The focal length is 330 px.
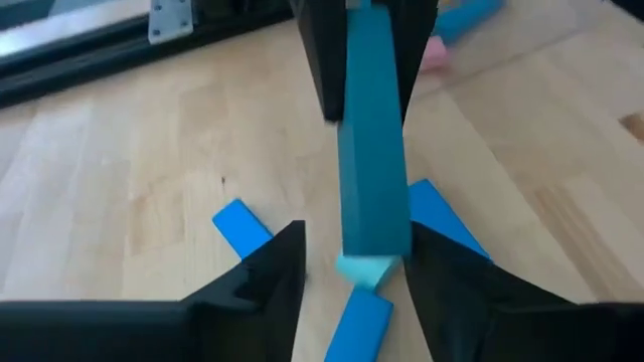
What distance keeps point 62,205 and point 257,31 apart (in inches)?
10.11

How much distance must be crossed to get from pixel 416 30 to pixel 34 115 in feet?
1.379

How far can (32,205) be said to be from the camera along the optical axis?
279mm

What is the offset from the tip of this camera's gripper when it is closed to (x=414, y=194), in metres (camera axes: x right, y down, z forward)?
(0.049, -0.012, 0.105)

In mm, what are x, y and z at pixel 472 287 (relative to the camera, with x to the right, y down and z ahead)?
(30, 21, 65)

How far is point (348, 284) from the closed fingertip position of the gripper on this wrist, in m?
0.104

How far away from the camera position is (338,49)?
0.093m

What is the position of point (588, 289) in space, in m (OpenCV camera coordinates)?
(0.149, 0.059, 0.183)

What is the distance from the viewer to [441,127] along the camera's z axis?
257mm

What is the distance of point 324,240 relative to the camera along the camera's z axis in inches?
8.74

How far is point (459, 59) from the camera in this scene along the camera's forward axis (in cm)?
29.4

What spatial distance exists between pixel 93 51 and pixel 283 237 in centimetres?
41.8

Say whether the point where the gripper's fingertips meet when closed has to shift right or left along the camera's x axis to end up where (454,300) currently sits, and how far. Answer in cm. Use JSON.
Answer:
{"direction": "right", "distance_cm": 1.9}

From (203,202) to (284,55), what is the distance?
0.176 m

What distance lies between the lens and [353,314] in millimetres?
182

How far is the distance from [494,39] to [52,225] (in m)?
0.418

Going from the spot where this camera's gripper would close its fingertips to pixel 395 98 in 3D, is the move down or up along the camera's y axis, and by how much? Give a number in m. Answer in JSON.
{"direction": "up", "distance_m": 0.042}

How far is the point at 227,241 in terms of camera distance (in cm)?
21.7

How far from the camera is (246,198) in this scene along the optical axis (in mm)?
250

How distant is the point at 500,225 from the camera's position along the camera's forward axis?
20.9 centimetres

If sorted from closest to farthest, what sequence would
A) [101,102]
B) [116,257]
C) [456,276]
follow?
[456,276], [116,257], [101,102]

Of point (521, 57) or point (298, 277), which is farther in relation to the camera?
point (521, 57)

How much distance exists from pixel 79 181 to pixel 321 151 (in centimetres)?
21.6

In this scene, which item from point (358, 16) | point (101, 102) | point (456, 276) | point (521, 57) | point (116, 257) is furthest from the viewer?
point (101, 102)

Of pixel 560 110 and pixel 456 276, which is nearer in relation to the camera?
pixel 456 276

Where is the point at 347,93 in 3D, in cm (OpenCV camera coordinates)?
(0.6, -2.6, 9.1)

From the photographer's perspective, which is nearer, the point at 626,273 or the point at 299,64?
the point at 626,273
